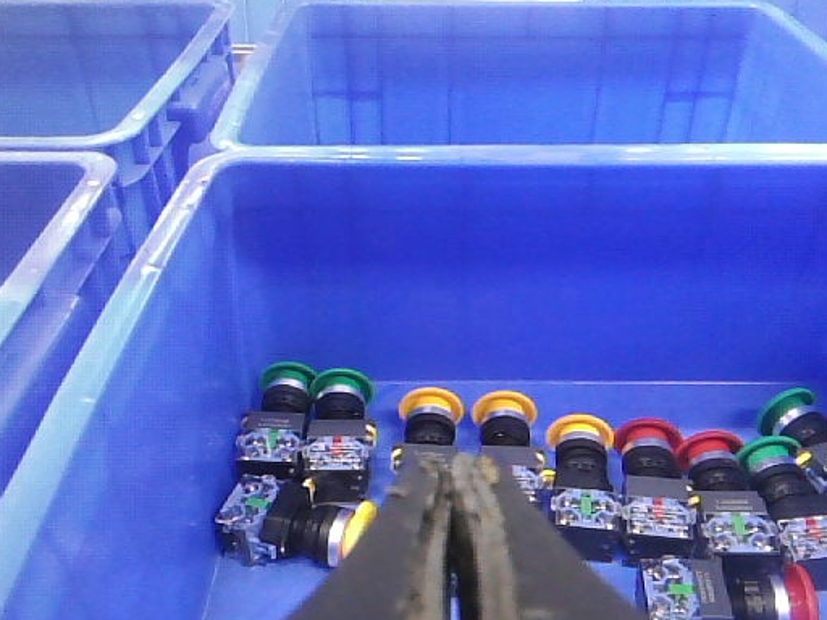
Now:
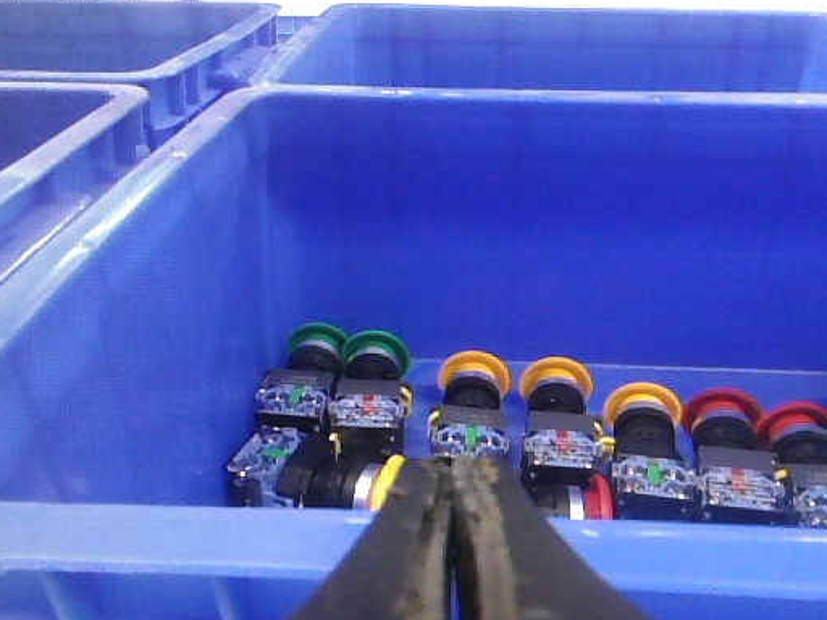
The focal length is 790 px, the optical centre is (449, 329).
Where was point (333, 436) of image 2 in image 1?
[307, 482]
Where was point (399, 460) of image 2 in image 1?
[369, 508]
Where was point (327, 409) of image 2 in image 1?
[300, 453]
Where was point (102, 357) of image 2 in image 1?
[109, 486]
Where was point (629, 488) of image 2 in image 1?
[564, 520]
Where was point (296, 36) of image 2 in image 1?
[251, 60]
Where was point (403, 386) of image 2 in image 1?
[367, 424]
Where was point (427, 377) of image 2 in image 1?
[388, 401]
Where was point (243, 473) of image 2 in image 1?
[229, 524]
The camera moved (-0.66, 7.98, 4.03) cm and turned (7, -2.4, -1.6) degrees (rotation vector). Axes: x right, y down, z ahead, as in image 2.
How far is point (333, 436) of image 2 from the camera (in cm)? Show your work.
Same point in image 1: (307, 482)
Lens distortion: small
Corrected for the turn = (307, 482) rotated by (-7, 2.4, 1.6) degrees = (331, 580)
Disparity in y = 580 - 436 = 144 px
Pixels from centre = 580 - 329 = 251 px
Depth = (focal length * move down - pixels from centre * move ahead) / disparity = (790 * 7.98 - 251 * 4.03) / 144 = (6304.2 - 1011.53) / 144 = 5292.67 / 144 = 36.8 cm
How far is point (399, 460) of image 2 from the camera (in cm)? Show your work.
Same point in image 1: (369, 508)
Lens distortion: small
Corrected for the turn = (369, 508) rotated by (-7, 2.4, 1.6) degrees = (394, 610)
Disparity in y = 610 - 460 = 150 px
Pixels from centre = 610 - 329 = 281 px
Depth = (focal length * move down - pixels from centre * move ahead) / disparity = (790 * 7.98 - 281 * 4.03) / 150 = (6304.2 - 1132.43) / 150 = 5171.77 / 150 = 34.5 cm
